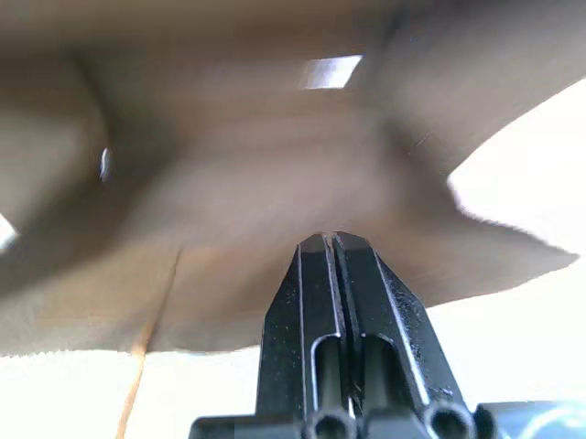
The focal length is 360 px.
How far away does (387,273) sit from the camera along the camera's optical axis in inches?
2.99

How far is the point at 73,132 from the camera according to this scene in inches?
6.34

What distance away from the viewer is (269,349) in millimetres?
63

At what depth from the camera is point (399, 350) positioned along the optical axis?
0.195 feet

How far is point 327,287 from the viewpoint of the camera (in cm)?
7.2

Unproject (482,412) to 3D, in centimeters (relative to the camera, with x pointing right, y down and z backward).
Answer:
(2.9, 2.9, -5.4)

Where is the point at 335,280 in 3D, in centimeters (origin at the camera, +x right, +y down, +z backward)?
(1.0, 1.2, -7.4)

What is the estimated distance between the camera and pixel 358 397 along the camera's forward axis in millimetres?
62

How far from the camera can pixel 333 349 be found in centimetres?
6.3

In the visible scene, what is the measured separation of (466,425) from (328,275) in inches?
1.35

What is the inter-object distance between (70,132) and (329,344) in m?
0.155

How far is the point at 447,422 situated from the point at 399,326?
16mm

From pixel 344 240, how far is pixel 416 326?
0.028m

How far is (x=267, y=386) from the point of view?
0.189 ft

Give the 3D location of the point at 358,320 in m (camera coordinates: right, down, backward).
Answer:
(0.012, 0.018, -0.064)

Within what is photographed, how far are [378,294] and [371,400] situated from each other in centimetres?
1.9

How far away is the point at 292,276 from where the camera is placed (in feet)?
0.252
